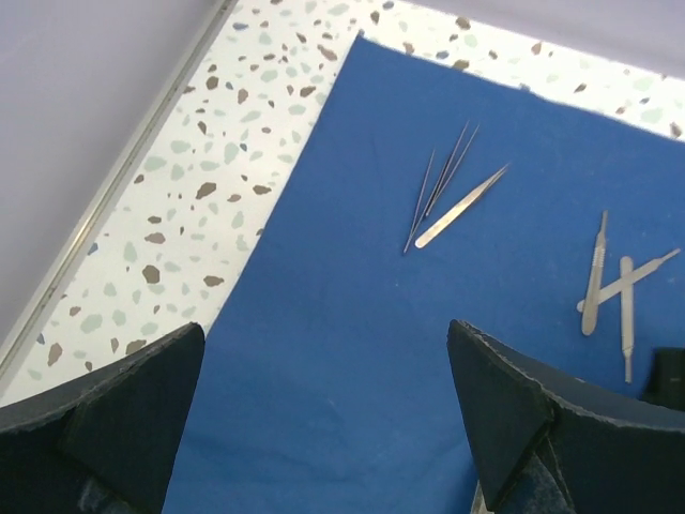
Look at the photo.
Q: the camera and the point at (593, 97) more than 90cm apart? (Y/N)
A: N
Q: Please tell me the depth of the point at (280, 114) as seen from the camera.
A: Depth: 46.7cm.
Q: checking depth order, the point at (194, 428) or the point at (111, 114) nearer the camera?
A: Should be the point at (194, 428).
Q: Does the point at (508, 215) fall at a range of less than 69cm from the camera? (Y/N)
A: Y
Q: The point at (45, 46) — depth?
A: Close to 36.1cm.
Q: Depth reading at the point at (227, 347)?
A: Roughly 38.2cm from the viewpoint.
